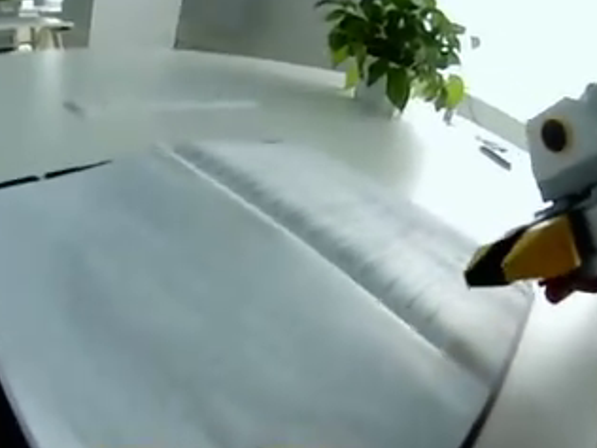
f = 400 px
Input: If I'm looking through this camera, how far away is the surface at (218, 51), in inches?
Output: The depth is 129.9 inches.
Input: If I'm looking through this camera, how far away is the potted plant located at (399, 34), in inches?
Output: The depth is 32.0 inches.
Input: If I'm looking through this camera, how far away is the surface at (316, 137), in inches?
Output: The depth is 20.9 inches.
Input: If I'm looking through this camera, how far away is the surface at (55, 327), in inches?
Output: The depth is 5.6 inches.
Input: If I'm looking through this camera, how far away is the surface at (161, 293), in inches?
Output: The depth is 7.1 inches.
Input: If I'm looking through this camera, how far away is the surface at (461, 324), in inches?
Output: The depth is 9.1 inches.
